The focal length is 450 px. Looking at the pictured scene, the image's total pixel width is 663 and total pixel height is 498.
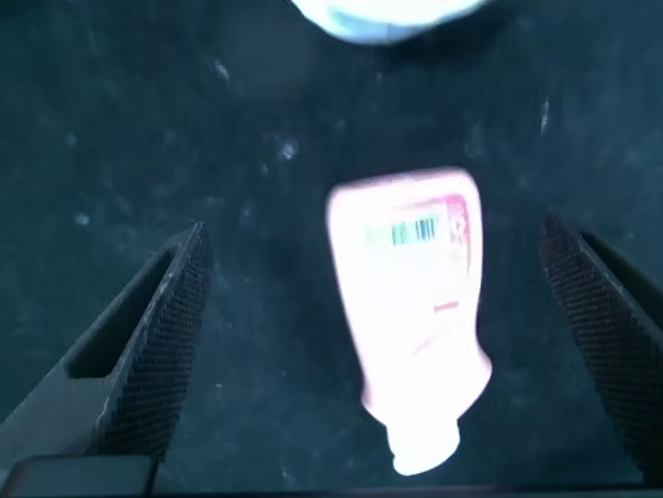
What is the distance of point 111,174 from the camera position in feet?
0.53

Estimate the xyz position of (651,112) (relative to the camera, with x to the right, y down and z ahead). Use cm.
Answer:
(12.6, -5.3, 17.1)

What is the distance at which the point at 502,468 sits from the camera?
0.644 ft

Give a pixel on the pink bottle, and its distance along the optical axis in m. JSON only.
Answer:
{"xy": [416, 329], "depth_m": 0.153}

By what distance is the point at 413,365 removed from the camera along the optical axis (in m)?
0.15

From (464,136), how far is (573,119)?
44mm

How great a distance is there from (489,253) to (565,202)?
1.44 inches

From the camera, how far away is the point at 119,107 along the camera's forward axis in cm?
15.8

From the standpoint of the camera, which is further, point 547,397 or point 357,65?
point 547,397

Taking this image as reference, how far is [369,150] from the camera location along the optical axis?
0.17 meters

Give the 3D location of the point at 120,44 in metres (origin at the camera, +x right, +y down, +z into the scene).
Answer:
(-0.073, -0.070, 0.154)

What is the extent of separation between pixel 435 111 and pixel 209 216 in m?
0.09

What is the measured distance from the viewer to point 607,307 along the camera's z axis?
0.09 meters

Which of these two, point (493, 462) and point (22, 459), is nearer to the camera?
point (22, 459)

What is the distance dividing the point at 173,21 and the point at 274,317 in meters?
0.11

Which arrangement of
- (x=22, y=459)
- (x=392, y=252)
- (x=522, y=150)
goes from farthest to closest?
(x=522, y=150) > (x=392, y=252) > (x=22, y=459)

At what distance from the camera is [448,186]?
5.77 inches

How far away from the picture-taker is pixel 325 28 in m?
0.16
